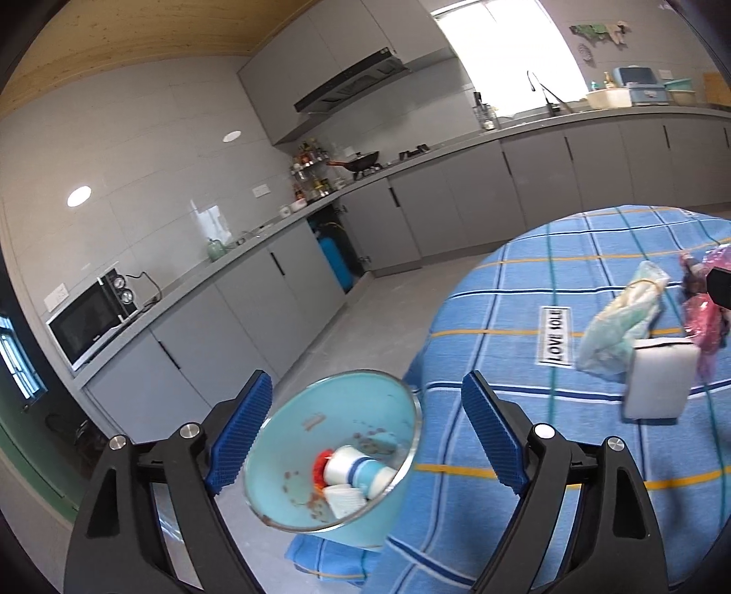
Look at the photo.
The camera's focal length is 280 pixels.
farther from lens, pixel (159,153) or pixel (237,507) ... pixel (159,153)
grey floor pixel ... (366,315)
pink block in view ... N
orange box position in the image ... not visible
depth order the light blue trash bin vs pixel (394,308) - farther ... pixel (394,308)
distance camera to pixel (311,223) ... 7 feet
